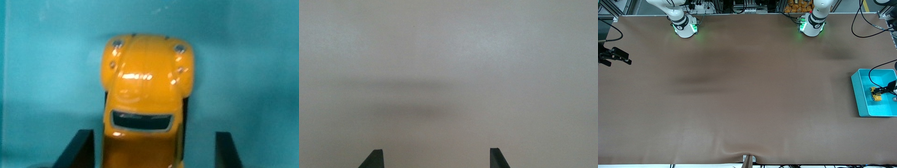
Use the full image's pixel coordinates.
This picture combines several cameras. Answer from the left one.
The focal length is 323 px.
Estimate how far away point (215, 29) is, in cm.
18.6
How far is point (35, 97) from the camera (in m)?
0.192
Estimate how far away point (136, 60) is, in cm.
15.9
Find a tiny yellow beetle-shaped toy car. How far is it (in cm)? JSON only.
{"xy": [143, 124], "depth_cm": 15.7}
